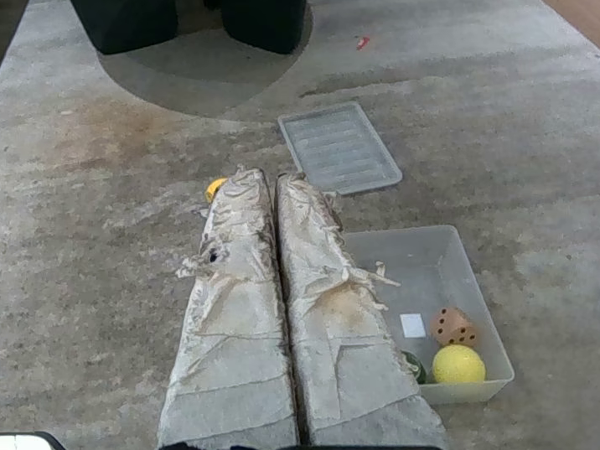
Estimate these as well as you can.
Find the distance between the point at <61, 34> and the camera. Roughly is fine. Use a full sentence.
Measured from the camera, the point at <61, 34> is 156 centimeters away.
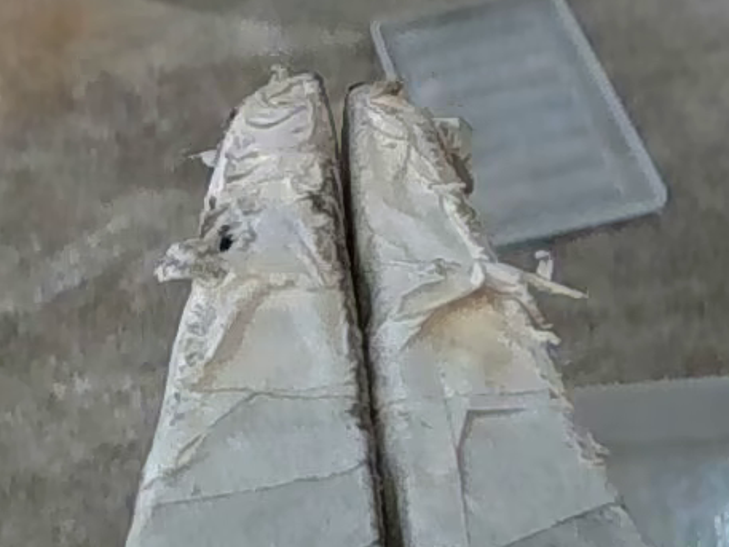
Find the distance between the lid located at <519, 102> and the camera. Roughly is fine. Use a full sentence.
Measured from the camera, the lid located at <519, 102> is 93 centimeters away.
